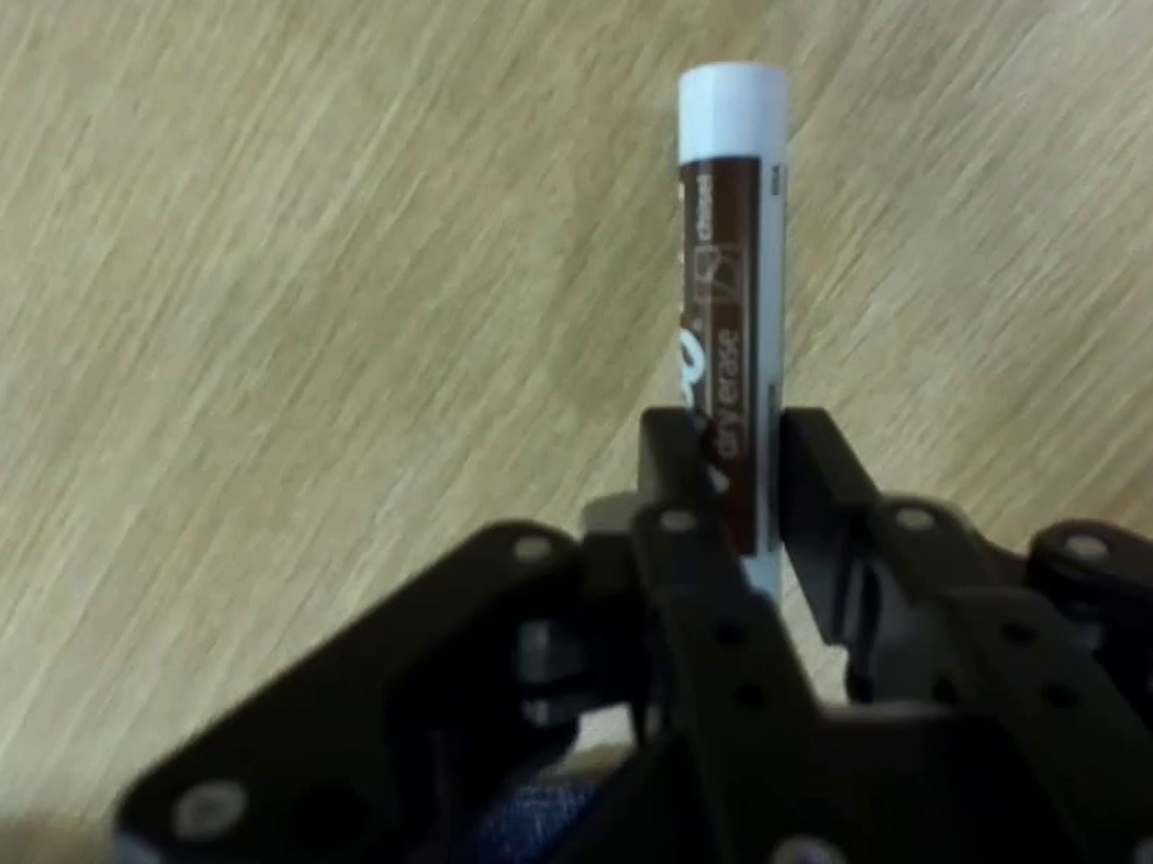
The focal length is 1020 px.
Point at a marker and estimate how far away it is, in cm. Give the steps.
Position in the image: (725, 280)
Endpoints: (682, 329), (782, 329)
Size in pixels = 782 - 682 = 100 px
Real size: about 1.6 cm
Depth = focal length * real size / size in pixels = 1020 * 1.6 / 100 = 16.3 cm
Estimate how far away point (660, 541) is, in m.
0.122
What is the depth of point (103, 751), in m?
0.232
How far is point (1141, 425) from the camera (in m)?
0.192
